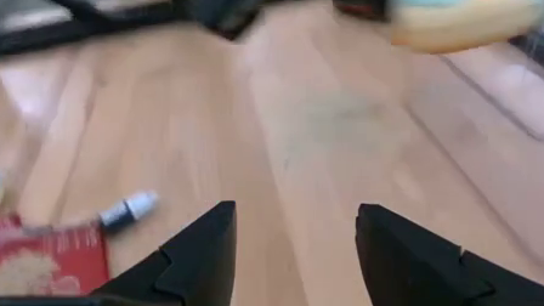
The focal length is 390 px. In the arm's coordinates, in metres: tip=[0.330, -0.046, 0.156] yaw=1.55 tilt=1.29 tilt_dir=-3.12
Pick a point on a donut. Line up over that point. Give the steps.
Donut: at (469, 7)
Where the gripper would land: below the picture
Error right in the picture ≈ 0.090 m
Error up in the picture ≈ 0.106 m
Picture right, in the arm's axes = (cos(yaw), sin(yaw)) = (cos(1.55), sin(1.55)) = (0.021, 1.000)
Picture up, in the arm's axes = (-sin(yaw), cos(yaw)) = (-1.000, 0.021)
Move = error right * picture right + error up * picture up = 0.090 * (0.021, 1.000) + 0.106 * (-1.000, 0.021) = (-0.104, 0.092) m
Target = tip + move = (0.330, -0.046) + (-0.104, 0.092) = (0.226, 0.046) m
Length of the move = sqrt((-0.104)^2 + 0.092^2) = 0.139 m
Lined up already (within 0.02 m)? 0.139 >= 0.02, so no
